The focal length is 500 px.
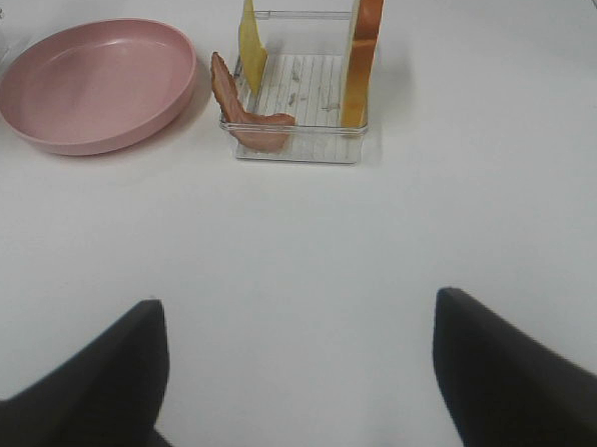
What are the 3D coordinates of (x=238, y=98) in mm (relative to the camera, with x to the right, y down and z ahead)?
(-59, -123, 487)

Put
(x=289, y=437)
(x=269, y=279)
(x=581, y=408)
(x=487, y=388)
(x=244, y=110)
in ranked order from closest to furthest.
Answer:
(x=581, y=408), (x=487, y=388), (x=289, y=437), (x=269, y=279), (x=244, y=110)

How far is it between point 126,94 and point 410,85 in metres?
0.305

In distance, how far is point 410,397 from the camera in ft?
1.119

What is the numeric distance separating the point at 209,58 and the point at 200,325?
336 mm

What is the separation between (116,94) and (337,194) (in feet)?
0.885

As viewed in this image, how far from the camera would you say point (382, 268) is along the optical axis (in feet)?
1.313

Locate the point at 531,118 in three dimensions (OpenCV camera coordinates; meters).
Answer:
(0.230, -0.104, 0.497)

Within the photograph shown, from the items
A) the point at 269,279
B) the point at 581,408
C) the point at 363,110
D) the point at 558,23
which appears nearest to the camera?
the point at 581,408

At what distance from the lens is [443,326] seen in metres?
0.115

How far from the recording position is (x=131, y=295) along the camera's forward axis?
395 mm

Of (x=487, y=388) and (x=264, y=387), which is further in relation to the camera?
(x=264, y=387)

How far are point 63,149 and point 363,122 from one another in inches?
11.02

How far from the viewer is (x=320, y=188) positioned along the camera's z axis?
1.485 ft

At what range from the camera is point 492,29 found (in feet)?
1.933

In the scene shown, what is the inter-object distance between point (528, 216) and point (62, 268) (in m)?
0.388

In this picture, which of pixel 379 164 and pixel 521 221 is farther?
pixel 379 164

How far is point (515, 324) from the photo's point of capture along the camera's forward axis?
1.212ft

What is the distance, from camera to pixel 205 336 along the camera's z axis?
37.3cm

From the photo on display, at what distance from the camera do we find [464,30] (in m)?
0.590

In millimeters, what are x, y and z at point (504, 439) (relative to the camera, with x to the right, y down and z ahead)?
(36, 37, 90)

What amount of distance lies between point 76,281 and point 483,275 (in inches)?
12.62

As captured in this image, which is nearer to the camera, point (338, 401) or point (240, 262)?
point (338, 401)
